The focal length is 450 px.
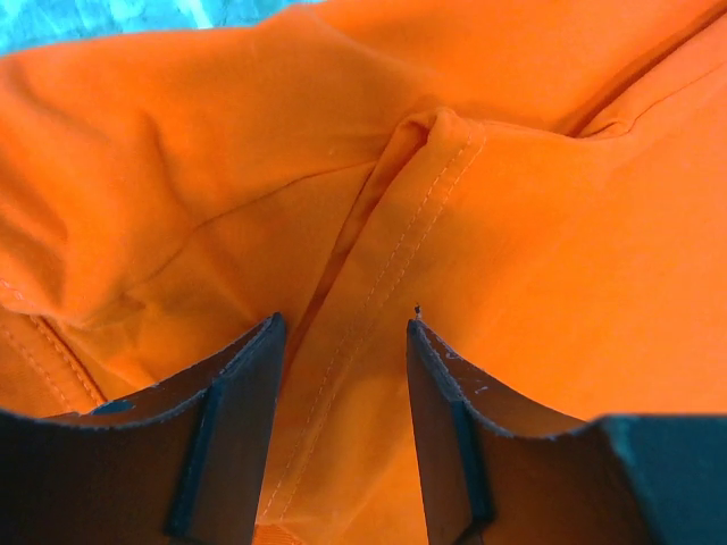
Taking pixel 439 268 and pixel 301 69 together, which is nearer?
pixel 301 69

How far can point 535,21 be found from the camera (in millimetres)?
151

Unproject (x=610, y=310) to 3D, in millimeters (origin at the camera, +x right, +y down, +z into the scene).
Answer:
(110, 15, 195)

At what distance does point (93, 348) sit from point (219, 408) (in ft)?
0.233

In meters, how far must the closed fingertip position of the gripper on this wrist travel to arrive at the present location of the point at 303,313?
0.015

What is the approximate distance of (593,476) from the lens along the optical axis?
0.037 metres

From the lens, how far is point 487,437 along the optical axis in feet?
0.185

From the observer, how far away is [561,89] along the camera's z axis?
0.158m

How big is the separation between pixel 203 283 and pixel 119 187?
0.036 meters

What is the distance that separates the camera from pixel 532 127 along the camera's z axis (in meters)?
0.161

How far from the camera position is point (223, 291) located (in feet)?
0.462

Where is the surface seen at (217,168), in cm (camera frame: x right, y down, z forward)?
(-4.3, -3.2, 13.1)

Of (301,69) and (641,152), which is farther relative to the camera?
(641,152)

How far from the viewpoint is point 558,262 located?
17.7 centimetres

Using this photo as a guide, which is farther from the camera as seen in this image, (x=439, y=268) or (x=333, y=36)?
(x=439, y=268)

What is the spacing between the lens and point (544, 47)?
153 mm

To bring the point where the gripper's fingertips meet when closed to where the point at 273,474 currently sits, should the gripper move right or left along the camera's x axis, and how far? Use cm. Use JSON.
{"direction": "left", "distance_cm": 2.6}

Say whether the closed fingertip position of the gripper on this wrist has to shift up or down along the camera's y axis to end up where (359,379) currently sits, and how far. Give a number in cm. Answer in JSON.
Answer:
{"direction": "down", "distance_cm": 1.9}

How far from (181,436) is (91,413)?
17 millimetres

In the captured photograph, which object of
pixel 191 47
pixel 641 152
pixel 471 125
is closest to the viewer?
pixel 191 47

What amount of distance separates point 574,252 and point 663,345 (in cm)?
8.2

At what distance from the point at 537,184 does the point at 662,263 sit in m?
0.096

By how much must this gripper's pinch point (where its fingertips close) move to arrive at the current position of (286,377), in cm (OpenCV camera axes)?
(-2.0, 1.8, 0.4)

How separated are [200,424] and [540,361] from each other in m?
0.151

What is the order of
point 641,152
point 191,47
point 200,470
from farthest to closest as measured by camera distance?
point 641,152, point 191,47, point 200,470

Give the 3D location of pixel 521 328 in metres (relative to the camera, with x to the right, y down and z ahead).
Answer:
(0.065, 0.022, 0.180)

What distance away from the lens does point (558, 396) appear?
0.195m
